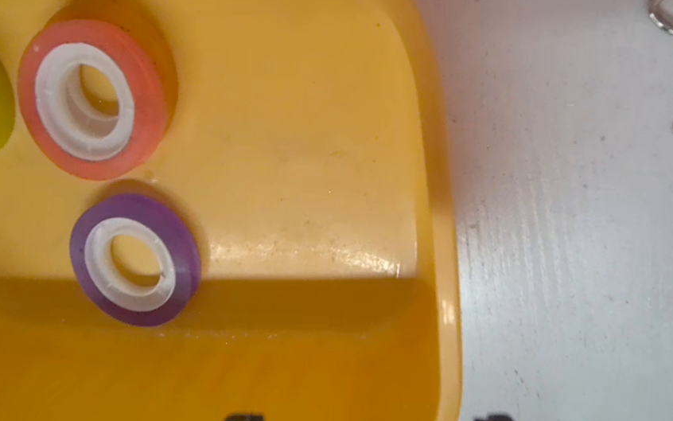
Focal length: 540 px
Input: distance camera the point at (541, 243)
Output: about 0.192 m
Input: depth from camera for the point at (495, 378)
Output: about 0.217 m
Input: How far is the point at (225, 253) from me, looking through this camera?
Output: about 0.228 m
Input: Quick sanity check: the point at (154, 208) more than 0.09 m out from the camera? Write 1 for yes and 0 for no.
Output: 1
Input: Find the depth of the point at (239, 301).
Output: about 0.234 m
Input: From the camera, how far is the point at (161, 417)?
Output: about 0.216 m
